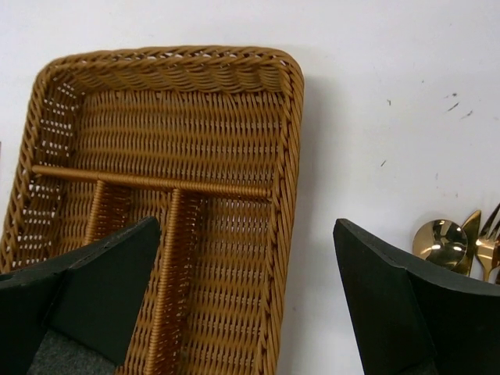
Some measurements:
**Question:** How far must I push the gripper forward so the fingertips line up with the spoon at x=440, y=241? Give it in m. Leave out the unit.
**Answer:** 0.041

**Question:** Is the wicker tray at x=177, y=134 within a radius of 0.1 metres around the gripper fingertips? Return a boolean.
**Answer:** false

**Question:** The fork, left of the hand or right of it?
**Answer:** right

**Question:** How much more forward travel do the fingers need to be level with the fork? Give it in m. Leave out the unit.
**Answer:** 0.047

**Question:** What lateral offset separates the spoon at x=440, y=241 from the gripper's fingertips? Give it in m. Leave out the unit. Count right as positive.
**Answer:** 0.151

